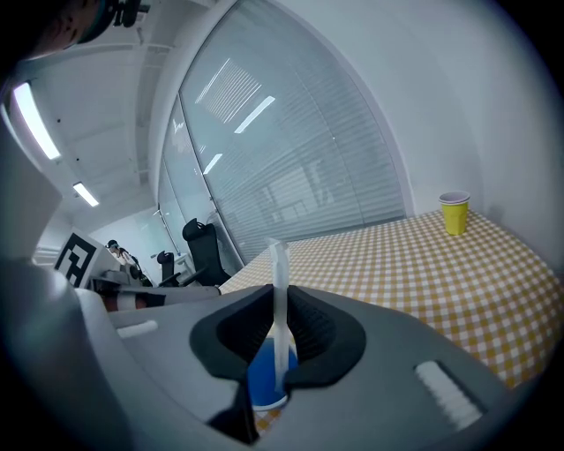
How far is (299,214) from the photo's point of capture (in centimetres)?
59.6

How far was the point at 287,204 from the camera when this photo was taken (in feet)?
2.01

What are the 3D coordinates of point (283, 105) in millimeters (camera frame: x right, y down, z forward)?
(8, -483, 426)

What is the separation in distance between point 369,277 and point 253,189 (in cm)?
64.1

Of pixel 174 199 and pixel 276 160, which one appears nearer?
pixel 276 160

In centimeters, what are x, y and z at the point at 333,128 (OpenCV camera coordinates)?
(17.7, -33.3, 38.0)

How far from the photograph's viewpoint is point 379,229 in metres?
0.36

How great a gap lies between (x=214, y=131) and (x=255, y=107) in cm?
37.7

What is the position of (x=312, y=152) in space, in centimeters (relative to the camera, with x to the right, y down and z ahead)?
(11.6, -27.4, 45.4)

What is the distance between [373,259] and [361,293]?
0.325 ft

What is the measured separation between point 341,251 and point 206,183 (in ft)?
3.43

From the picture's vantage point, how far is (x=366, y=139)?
1.108ft

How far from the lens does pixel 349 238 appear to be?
1.304 ft

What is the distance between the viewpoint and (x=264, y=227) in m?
0.76

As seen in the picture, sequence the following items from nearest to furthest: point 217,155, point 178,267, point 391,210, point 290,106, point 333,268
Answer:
1. point 333,268
2. point 391,210
3. point 290,106
4. point 217,155
5. point 178,267

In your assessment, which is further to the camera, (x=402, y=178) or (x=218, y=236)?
(x=218, y=236)

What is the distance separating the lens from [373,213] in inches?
16.49

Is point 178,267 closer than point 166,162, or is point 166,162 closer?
point 166,162

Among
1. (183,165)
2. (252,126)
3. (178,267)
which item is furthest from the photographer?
(178,267)

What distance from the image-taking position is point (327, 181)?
1.549ft

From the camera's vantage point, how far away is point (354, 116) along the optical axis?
325 millimetres

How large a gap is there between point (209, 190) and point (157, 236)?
4.14 meters

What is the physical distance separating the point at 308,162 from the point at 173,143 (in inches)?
64.89
